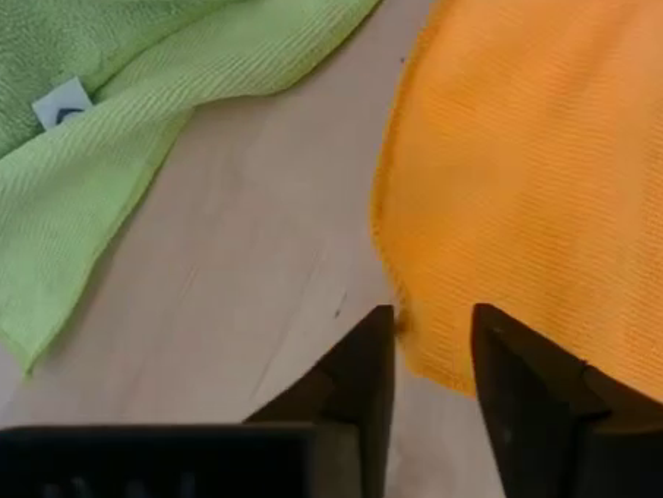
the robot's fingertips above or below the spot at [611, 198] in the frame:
below
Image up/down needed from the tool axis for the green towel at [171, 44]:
up
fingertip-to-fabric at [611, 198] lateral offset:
2.5 in to the right
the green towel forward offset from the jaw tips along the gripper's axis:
3.8 in
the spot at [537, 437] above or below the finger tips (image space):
below
